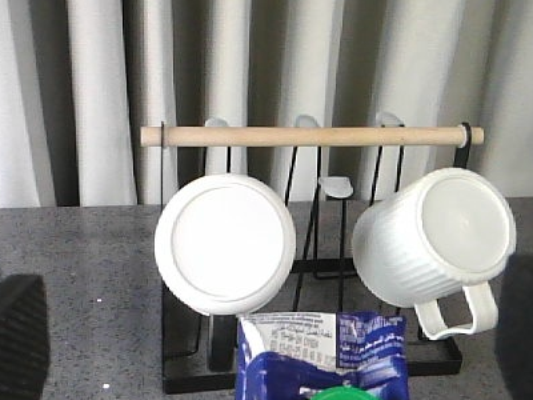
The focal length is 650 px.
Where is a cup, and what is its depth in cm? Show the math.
Position in the image: (429, 243)
Edge pixels: (404, 188), (484, 329)
Size in pixels = √((484 - 404)² + (329 - 188)²) = 162 px
True size ≈ 10.0 cm
Distance from the camera = focal length · true size / size in pixels = 650 · 10.0 / 162 = 40.1 cm
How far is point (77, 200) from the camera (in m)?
0.70
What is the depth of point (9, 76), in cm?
59.3
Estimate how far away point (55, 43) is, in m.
0.62
